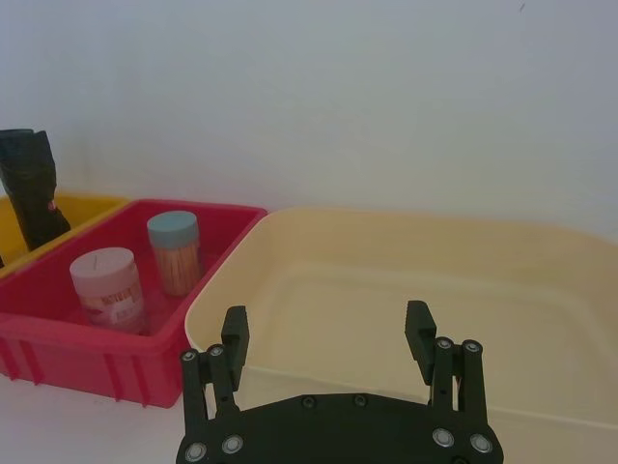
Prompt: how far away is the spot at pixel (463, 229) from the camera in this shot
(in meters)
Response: about 0.403 meters

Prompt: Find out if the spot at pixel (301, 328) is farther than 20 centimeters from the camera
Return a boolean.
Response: true

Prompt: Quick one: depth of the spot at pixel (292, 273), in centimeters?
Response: about 44.6 centimeters

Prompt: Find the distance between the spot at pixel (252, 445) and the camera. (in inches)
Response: about 3.9 inches

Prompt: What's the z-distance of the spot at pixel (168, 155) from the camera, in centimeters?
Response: about 48.9 centimeters

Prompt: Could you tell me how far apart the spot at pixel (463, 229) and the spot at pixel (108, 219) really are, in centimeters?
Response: about 39.4 centimeters

